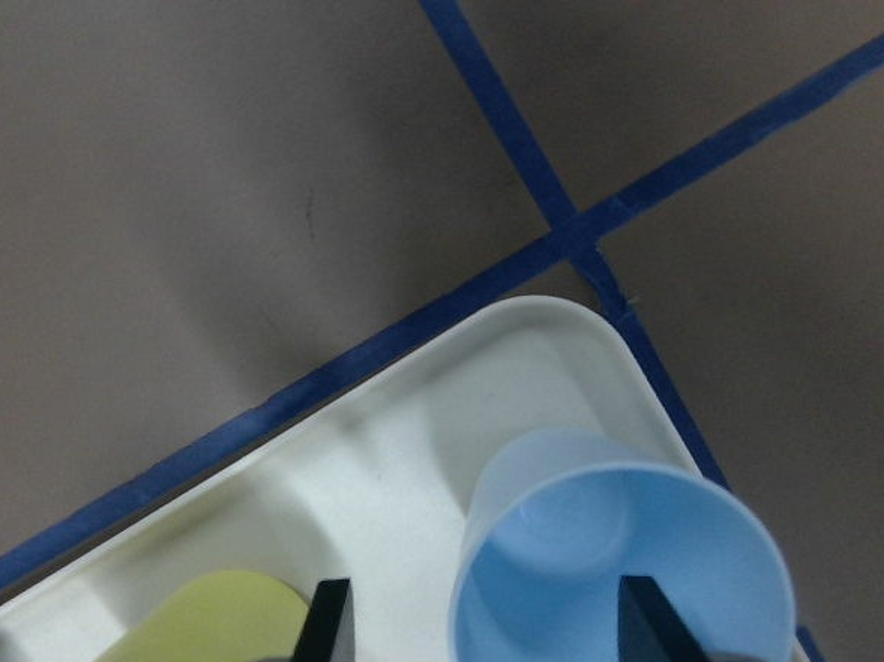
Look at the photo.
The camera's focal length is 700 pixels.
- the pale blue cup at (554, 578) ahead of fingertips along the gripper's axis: 0.062 meters
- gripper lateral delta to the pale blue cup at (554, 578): right: 0.027 meters
